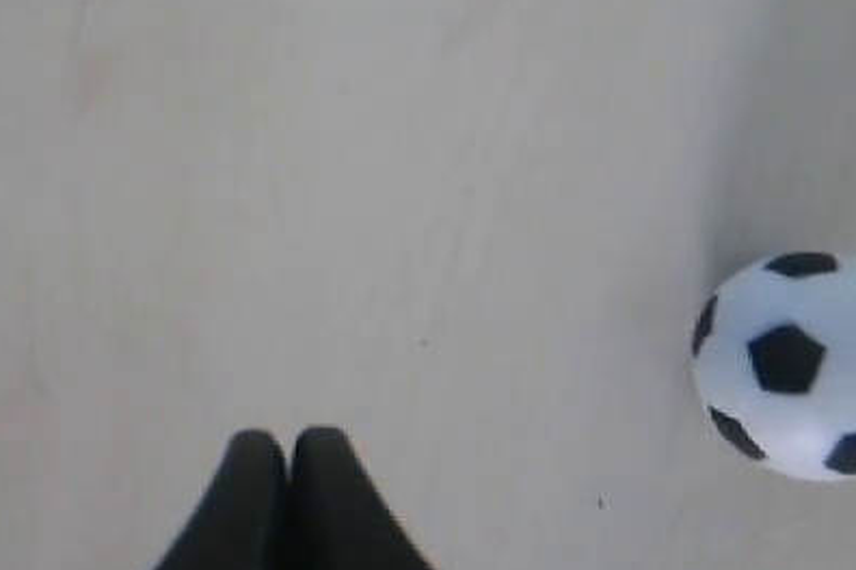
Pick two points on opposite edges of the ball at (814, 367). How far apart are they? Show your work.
True span ≈ 3.5 cm
Edge pixels: (814, 253), (814, 480)
Span in pixels = 480 − 253 = 227 px
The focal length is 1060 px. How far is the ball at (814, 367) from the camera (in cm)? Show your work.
Distance = focal length × true span ÷ span in pixels = 1060 × 3.5 ÷ 227 = 16.3 cm
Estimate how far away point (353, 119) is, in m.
0.174
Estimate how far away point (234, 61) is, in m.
0.171
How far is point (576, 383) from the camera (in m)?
0.184
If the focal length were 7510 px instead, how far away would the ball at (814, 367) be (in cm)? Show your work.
Distance = focal length × true span ÷ span in pixels = 7510 × 3.5 ÷ 227 = 115.8 cm
